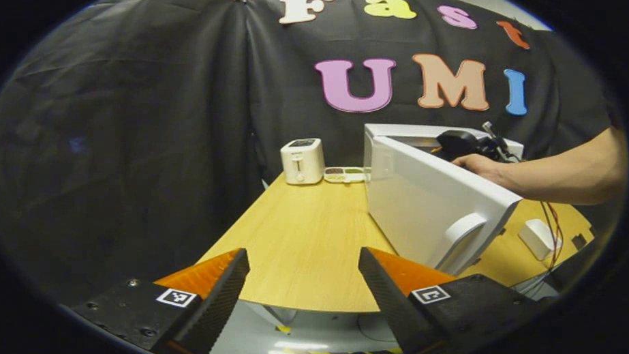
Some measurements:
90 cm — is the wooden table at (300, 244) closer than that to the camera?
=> Yes.
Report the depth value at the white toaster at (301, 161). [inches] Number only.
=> 27.0
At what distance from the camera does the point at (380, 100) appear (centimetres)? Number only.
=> 77.0
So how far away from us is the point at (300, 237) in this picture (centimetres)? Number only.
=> 46.8
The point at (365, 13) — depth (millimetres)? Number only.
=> 608
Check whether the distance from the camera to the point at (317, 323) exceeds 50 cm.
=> Yes.
